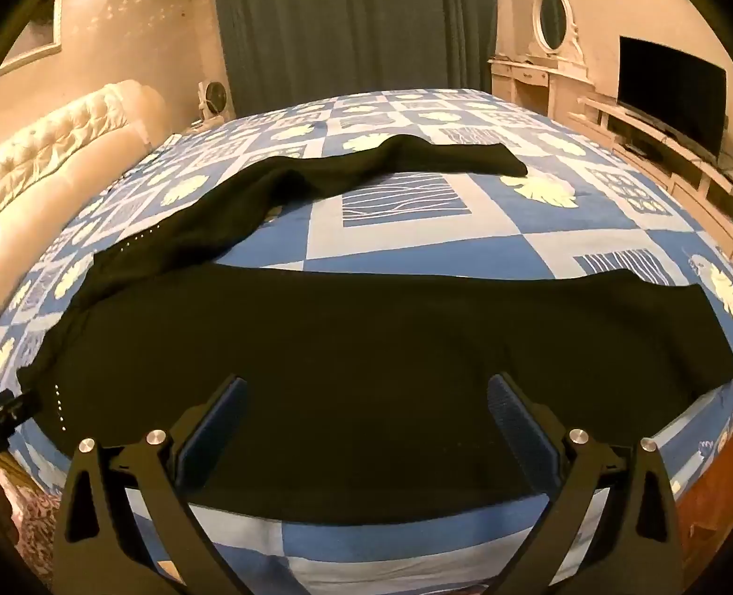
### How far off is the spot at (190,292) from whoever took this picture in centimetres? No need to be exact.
26

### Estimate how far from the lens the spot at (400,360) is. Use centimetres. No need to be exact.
19

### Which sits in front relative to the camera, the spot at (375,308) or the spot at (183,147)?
spot at (375,308)

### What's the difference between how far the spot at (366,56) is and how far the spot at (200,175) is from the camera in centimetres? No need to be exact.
150

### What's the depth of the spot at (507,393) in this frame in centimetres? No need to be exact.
9

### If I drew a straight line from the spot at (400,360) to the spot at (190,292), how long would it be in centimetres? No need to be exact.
23

